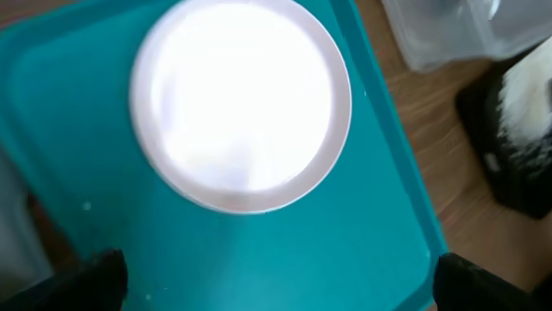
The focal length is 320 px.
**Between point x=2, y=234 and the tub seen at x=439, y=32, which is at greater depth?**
the tub seen at x=439, y=32

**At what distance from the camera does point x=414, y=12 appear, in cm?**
approximately 32 cm

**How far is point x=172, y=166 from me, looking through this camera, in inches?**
approximately 10 in

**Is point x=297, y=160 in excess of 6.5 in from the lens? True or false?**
true

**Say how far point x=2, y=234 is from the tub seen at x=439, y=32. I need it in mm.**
approximately 392 mm

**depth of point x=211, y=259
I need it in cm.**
approximately 29 cm

